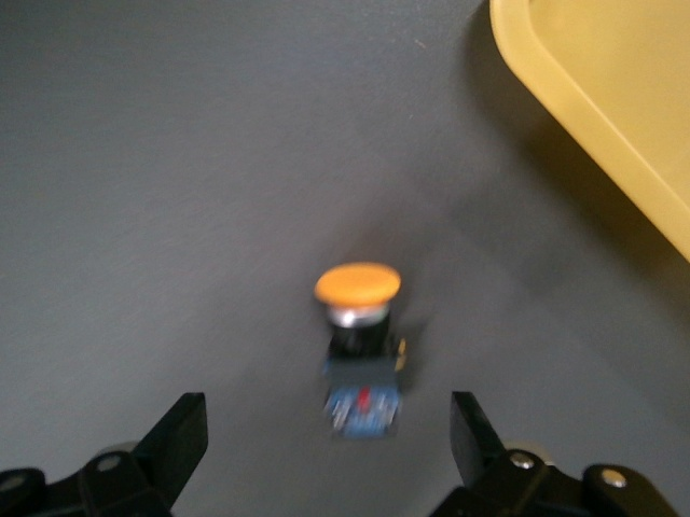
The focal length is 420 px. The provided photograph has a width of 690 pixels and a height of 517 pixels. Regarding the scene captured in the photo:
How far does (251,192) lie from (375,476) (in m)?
0.174

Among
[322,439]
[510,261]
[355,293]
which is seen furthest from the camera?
[322,439]

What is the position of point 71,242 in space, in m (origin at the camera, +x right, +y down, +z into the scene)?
(-0.138, -0.009, 0.206)

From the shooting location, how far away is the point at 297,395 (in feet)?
0.745

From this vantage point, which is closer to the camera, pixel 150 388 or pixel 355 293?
pixel 355 293

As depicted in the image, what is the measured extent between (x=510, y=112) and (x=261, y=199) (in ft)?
0.411

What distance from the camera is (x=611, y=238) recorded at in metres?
0.209

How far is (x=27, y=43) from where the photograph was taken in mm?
186

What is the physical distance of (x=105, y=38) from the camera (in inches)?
7.32

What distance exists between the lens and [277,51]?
0.188 meters

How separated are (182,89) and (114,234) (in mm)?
78

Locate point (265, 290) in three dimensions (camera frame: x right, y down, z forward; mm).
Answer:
(-42, 15, 214)

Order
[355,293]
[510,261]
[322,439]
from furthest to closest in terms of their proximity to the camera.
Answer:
1. [322,439]
2. [510,261]
3. [355,293]

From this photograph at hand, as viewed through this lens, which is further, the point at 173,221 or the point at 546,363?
the point at 546,363

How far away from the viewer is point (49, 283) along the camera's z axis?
211mm

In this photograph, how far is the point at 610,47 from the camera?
0.187 metres

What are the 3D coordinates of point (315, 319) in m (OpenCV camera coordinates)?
(-0.017, 0.031, 0.218)

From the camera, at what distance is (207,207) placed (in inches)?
8.01

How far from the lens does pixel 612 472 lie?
95mm

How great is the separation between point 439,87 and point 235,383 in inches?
7.17

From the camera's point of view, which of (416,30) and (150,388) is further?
(150,388)

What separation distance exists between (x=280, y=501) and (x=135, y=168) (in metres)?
0.200

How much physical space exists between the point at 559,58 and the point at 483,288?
0.368 ft
